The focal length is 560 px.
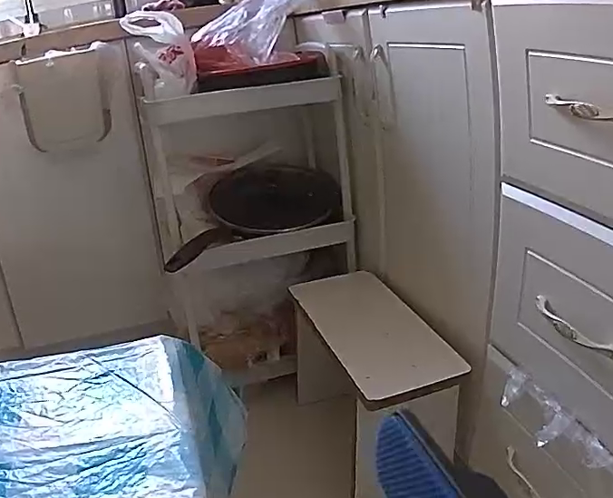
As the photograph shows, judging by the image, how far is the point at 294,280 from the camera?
113.2 cm

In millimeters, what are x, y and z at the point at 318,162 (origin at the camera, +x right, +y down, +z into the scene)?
(30, -185, 1208)

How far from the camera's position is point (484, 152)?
67.7cm

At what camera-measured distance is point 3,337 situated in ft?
3.789

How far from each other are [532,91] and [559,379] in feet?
1.030

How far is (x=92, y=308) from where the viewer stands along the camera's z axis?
1.202 metres

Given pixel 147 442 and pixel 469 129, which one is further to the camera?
pixel 469 129

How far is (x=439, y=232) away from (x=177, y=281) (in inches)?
19.86

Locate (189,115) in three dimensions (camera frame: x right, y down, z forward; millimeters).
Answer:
(-194, -228, 919)

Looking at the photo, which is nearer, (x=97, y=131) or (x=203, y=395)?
(x=203, y=395)

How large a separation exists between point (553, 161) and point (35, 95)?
2.803 ft

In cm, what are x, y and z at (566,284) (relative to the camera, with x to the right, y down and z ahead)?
(28.9, 3.5, 56.4)

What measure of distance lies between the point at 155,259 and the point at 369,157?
53.8cm

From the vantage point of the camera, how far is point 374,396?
71.5 cm

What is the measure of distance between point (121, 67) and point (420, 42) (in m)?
0.592

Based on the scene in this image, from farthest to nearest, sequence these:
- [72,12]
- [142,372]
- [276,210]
[72,12] > [276,210] > [142,372]

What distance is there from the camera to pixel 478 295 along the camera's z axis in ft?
2.454

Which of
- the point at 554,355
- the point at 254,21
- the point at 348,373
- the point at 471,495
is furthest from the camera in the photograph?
the point at 254,21

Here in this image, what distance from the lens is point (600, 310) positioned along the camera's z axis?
516 mm

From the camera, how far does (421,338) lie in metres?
0.836

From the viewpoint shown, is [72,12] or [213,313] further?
[72,12]

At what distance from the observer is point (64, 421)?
1.390 feet

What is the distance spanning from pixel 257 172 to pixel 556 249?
0.700m
